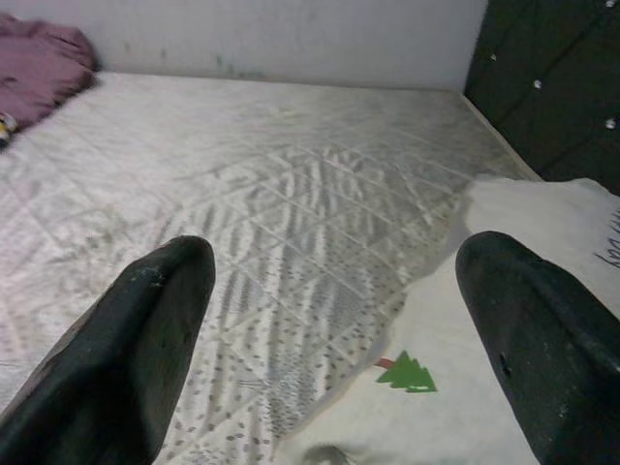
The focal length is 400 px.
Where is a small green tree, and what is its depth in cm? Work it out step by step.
Position in the image: (407, 373)
Opposite edges: (390, 365), (423, 393)
Apparent span = sqrt((423 - 390)**2 + (393 - 365)**2) = 43 px
Actual span ~ 3.6 cm
Distance = focal length * actual span / apparent span = 400 * 3.6 / 43 = 33.5 cm
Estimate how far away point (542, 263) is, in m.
0.078
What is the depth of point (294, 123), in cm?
102.8
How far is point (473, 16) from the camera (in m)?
1.164
